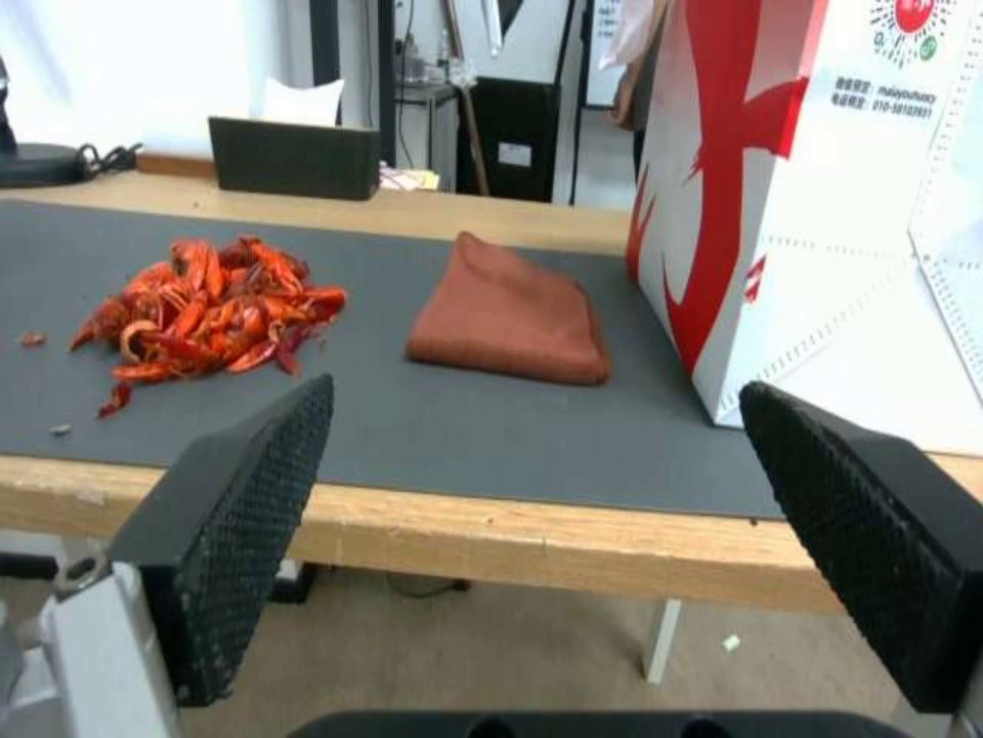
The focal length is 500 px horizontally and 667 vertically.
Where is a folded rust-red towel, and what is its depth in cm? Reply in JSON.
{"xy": [507, 312], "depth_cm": 41.1}
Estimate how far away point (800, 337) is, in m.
0.308
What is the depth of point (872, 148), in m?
0.275
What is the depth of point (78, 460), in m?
0.257
